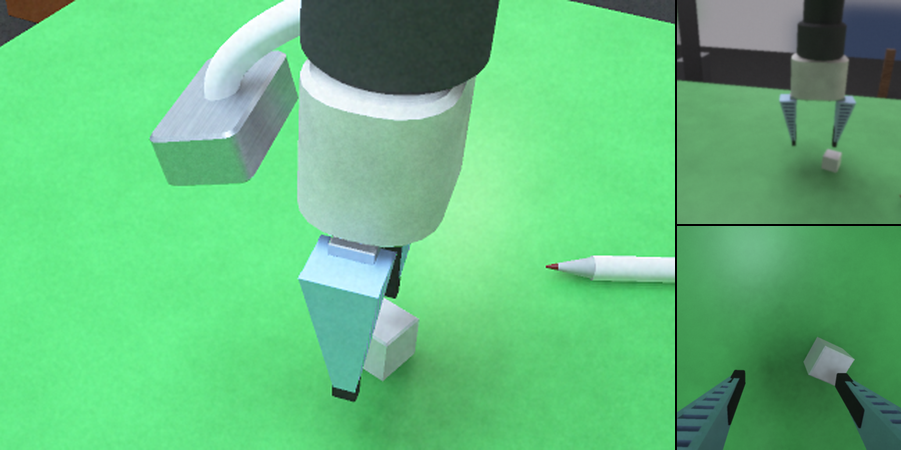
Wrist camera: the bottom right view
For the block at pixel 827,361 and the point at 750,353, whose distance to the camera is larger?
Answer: point at 750,353
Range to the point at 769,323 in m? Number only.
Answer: 0.150
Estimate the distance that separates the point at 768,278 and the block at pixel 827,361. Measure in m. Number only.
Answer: 0.082
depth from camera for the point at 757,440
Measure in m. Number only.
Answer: 0.186
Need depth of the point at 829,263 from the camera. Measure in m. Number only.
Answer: 0.140
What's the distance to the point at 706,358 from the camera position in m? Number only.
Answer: 0.155
